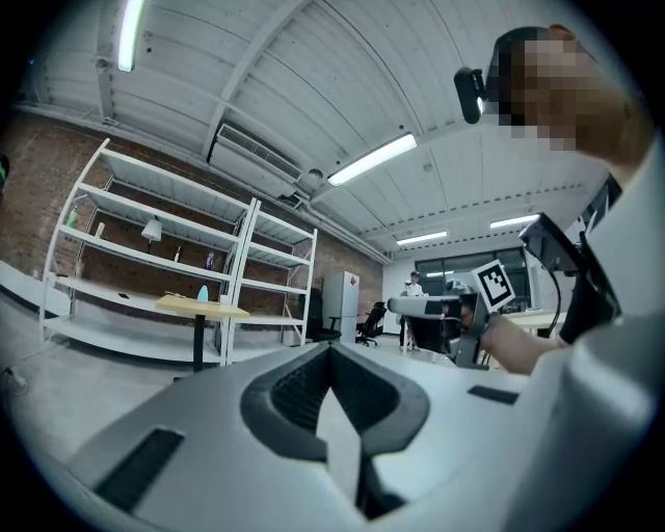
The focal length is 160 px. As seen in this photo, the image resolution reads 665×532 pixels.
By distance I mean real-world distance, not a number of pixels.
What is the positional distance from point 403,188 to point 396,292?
3529 millimetres

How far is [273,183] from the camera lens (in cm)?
216.9

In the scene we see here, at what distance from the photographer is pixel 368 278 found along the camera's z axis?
184.41 inches

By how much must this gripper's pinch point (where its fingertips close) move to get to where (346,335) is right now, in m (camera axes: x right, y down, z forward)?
(0.275, 1.223, 2.633)

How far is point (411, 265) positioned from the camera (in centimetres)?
493.4

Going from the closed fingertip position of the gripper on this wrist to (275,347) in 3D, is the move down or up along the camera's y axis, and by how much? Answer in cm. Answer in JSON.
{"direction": "down", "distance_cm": 111.6}

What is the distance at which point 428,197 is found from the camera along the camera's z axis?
8.315ft

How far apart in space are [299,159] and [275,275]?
6.148ft

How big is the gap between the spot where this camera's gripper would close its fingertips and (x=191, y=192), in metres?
2.17

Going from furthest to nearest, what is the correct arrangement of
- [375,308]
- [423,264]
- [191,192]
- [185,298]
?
[423,264] → [375,308] → [191,192] → [185,298]

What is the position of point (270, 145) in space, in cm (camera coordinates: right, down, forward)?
(-85.6, -170.4, 183.0)

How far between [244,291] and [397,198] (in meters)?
3.07

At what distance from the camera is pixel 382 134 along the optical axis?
157.6 centimetres

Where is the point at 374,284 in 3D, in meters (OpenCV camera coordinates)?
(1.402, 0.592, 4.945)

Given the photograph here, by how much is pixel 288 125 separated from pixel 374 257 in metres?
4.20

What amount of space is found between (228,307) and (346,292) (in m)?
2.09

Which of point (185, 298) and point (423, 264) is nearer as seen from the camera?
point (185, 298)

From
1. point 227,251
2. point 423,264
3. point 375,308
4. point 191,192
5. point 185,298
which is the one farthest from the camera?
point 423,264

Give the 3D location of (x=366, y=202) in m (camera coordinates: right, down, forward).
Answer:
(0.694, -1.263, 2.936)

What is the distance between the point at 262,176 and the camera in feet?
6.65

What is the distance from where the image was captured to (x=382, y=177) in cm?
227.4

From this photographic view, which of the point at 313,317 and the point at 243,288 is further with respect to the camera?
the point at 313,317

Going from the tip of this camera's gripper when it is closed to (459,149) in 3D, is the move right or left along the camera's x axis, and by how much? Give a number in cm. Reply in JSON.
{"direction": "right", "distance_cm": 172.9}

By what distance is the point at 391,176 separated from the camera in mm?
2230

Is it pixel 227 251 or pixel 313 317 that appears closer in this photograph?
pixel 227 251

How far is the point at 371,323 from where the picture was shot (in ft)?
10.47

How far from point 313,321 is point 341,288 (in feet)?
2.57
